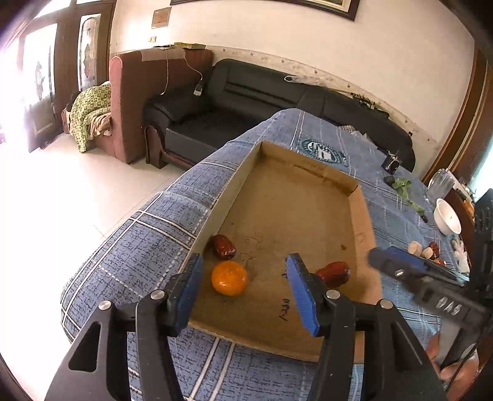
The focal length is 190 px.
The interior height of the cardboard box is 2.8cm.
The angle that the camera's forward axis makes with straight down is 47 deg.
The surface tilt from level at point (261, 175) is 1 deg.
